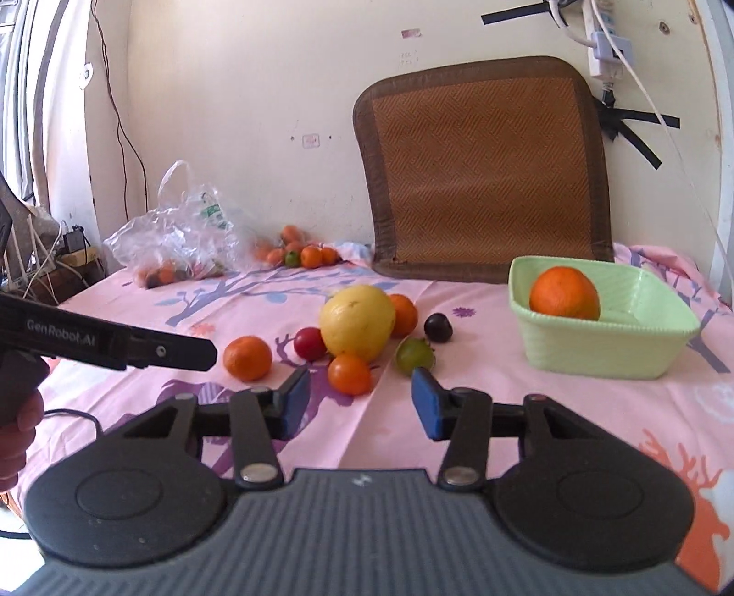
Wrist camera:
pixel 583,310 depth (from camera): 227 mm
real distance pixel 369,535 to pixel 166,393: 267 mm
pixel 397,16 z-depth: 424 mm
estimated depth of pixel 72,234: 645 mm
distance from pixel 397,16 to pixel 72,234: 890 mm
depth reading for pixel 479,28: 389 mm
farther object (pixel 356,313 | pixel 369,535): pixel 356,313
